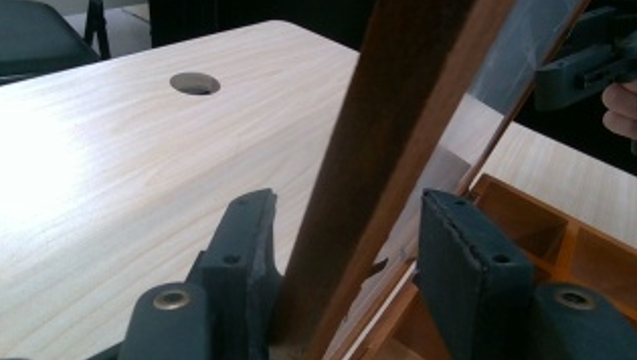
1. Can you measure the lid at column 381, row 146 to the spot at column 187, row 154?
approximately 31.1 centimetres
2. Between the spot at column 269, row 338 and the spot at column 300, row 183, how much farther out is the latter?
approximately 26.4 centimetres
3. What's the depth to the lid at column 381, row 146?
approximately 5.5 centimetres
4. From where this photo was taken, how far away is the spot at column 255, row 219?
approximately 8.9 centimetres
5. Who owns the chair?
The photo can't show who owns the chair.
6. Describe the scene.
A dark gripper is positioned around the brown wooden edge of a clear panel, next to a wooden box with compartments on a pale wood-grain table. The table has a round hole in it, and part of a dark chair shows at the upper left. At the right, a hand is partly visible by another dark gripper.
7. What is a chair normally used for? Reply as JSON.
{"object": "chair", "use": "sitting on"}
